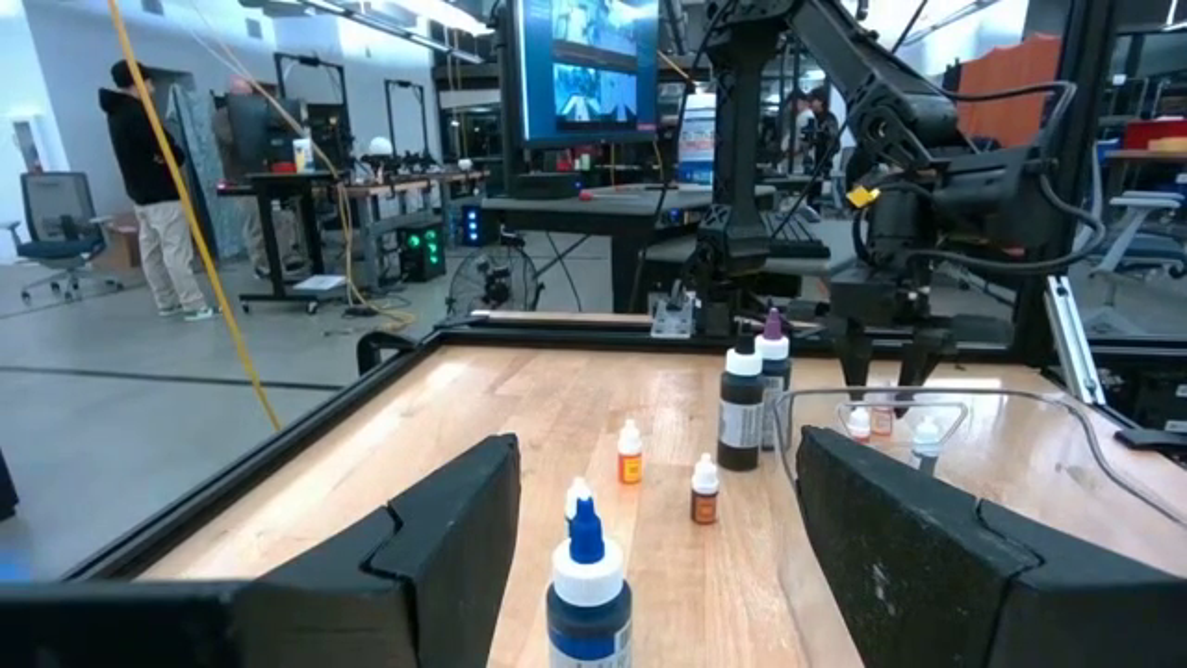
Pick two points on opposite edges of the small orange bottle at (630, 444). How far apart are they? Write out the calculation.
Actual span ≈ 4.9 cm
Edge pixels: (630, 420), (630, 483)
Apparent span = 483 - 420 = 63 px
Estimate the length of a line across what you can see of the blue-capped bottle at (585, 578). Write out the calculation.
Actual span ≈ 2.7 cm
Edge pixels: (553, 578), (624, 578)
Apparent span = 624 - 553 = 71 px
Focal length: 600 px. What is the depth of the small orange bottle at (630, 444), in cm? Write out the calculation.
Depth = focal length * actual span / apparent span = 600 * 4.9 / 63 = 46.7 cm
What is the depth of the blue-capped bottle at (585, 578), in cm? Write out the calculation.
Depth = focal length * actual span / apparent span = 600 * 2.7 / 71 = 22.8 cm
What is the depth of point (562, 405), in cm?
60.4
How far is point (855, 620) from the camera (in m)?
0.085
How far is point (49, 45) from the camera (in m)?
4.375
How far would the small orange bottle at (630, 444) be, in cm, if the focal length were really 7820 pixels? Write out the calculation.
Depth = focal length * actual span / apparent span = 7820 * 4.9 / 63 = 608.2 cm
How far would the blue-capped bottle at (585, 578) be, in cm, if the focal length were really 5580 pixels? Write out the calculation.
Depth = focal length * actual span / apparent span = 5580 * 2.7 / 71 = 212.2 cm
